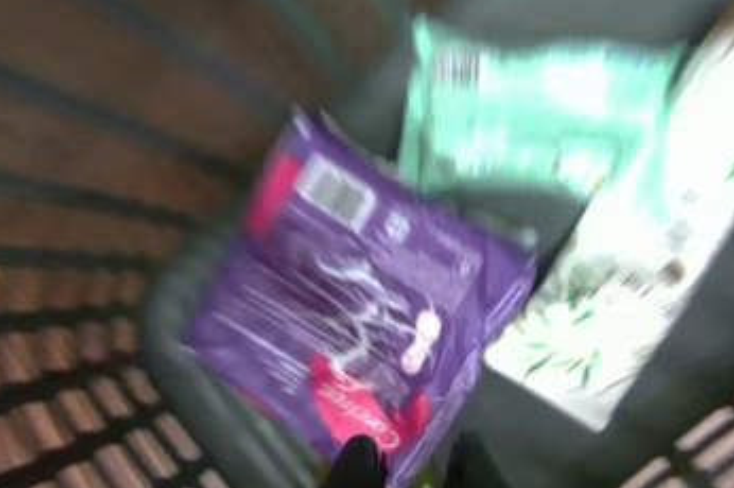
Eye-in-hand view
Input: Rotate the picture so its right edge becomes the top. Is the white leaf-printed pack now below or above the glossy purple foil snack packet at pixel [368, 291]?
Output: Above
Input: The white leaf-printed pack gets reached by a sideways scan starting at the image centre if the scan goes which way, left or right?
Output: Right
